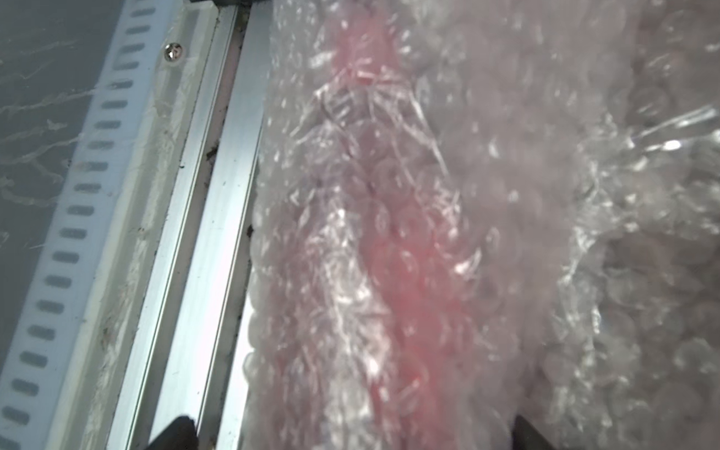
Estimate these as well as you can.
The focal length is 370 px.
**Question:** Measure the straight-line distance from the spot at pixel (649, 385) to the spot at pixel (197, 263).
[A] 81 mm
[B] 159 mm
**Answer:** B

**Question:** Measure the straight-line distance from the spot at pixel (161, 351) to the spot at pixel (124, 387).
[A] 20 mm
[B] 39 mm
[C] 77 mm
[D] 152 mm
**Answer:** A

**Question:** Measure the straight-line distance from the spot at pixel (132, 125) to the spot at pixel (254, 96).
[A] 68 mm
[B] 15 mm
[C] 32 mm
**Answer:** A

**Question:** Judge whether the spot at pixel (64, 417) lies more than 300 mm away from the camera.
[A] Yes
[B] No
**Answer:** B

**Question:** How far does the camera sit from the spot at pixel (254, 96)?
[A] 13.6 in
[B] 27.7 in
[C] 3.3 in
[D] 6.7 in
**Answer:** D

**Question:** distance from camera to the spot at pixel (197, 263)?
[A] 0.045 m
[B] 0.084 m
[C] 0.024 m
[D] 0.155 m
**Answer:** D

